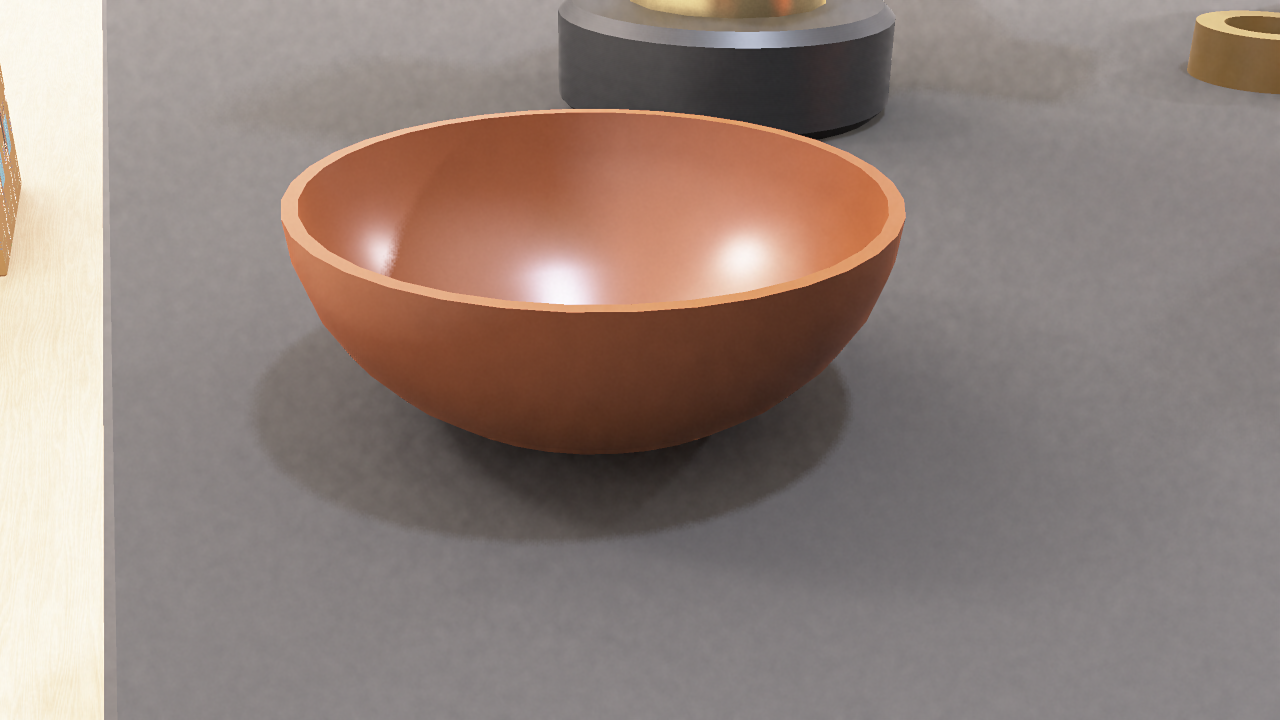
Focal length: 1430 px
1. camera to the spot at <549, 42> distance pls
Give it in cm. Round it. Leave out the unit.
56
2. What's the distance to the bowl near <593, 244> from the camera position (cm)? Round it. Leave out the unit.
32
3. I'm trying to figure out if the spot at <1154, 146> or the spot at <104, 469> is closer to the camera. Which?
spot at <104, 469>
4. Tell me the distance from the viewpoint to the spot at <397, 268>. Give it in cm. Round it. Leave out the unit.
29
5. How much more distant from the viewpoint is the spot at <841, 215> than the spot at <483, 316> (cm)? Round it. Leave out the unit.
7
